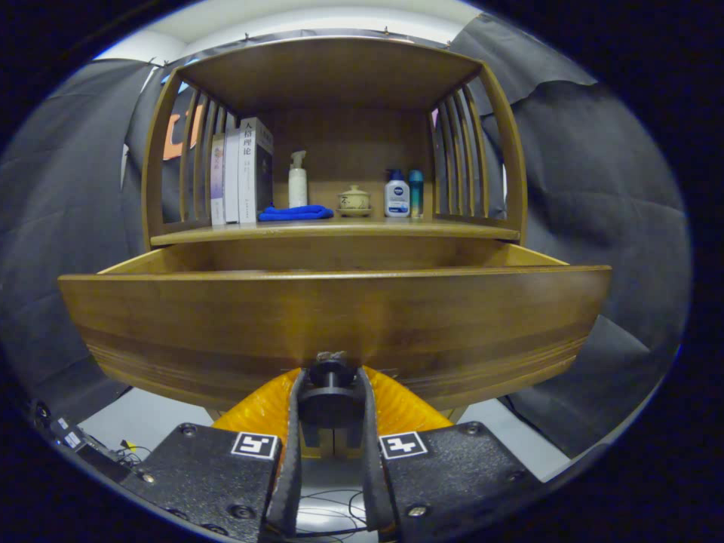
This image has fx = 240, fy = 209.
[request] Report the point-to-point distance between the point at [428, 368] and the wooden drawer at [329, 317]. (in inches) Digits only.
[reply] 3.4
[request] how far is the point at [336, 351] from the point at [295, 366] in real life
(in inches) Digits only.
[reply] 1.2
[request] Let me know the depth of the wooden drawer at [329, 317]. (in inches) Digits only.
[reply] 5.1
